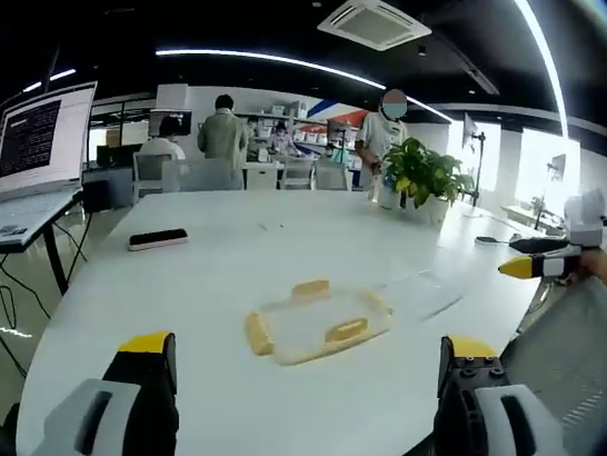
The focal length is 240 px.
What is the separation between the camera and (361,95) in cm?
594.9

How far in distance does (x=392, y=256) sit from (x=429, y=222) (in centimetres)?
42.7

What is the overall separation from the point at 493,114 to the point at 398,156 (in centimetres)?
562.4

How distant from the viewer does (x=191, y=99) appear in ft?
15.714

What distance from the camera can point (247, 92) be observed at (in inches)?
208.48

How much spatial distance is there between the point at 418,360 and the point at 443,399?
0.209 meters

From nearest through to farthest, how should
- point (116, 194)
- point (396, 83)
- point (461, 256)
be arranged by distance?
point (461, 256) → point (116, 194) → point (396, 83)

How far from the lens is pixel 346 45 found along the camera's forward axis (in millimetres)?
3373

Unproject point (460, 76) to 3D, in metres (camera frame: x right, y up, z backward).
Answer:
(3.227, 3.160, -3.286)

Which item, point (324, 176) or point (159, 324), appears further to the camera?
point (324, 176)

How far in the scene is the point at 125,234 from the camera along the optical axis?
49.6 centimetres

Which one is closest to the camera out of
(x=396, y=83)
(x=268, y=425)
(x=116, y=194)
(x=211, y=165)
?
(x=268, y=425)

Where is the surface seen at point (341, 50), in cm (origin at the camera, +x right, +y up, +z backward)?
(72.1, 347.0, -360.4)

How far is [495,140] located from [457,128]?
1482 mm

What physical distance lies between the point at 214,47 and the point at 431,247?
489.8 centimetres

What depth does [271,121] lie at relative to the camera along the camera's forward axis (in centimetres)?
573.5

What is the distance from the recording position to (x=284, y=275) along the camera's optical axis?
0.412 metres

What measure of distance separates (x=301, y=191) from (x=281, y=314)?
1012 mm

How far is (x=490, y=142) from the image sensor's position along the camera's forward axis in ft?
13.126

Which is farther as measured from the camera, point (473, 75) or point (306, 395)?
point (473, 75)

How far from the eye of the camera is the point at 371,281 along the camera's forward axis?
41.1cm

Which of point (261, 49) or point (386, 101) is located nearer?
point (386, 101)

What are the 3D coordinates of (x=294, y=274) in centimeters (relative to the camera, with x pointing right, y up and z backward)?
(-1.7, -8.3, -42.1)
